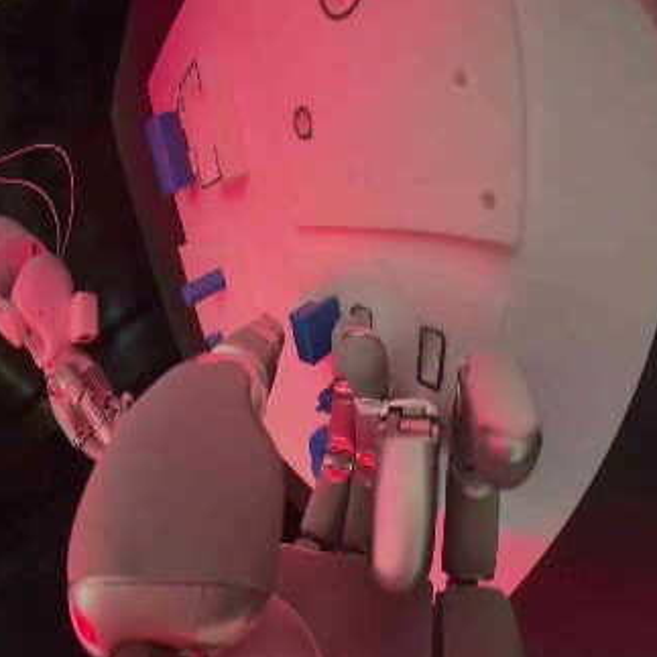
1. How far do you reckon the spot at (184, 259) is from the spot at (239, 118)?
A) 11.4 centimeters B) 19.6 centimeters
B
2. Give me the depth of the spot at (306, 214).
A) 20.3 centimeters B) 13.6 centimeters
B
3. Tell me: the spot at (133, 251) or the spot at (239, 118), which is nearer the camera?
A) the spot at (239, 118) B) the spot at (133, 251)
A
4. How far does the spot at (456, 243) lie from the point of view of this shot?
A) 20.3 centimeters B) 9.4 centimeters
B
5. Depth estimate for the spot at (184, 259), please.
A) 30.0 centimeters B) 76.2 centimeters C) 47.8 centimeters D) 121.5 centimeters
A
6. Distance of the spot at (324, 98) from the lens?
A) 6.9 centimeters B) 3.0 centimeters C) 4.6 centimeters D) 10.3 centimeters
D
